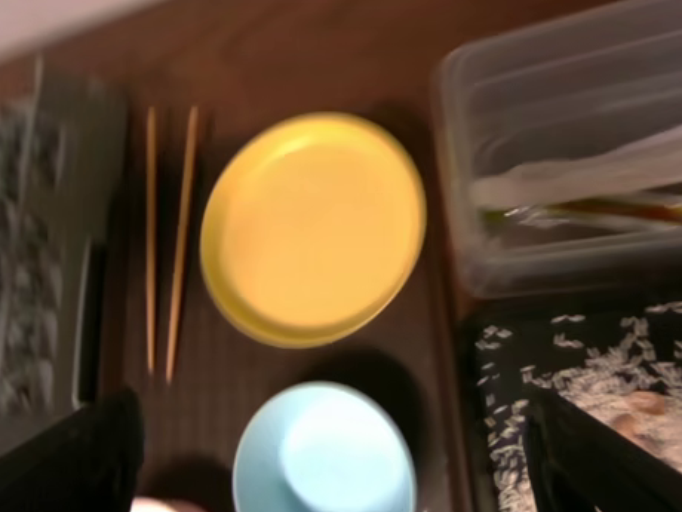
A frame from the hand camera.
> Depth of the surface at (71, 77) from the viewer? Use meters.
0.438
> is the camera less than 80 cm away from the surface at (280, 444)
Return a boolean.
true
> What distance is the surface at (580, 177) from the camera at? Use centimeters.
30.2
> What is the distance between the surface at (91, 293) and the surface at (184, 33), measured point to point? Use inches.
11.3
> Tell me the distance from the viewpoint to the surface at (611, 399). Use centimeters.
30.1
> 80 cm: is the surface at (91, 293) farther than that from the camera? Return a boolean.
false
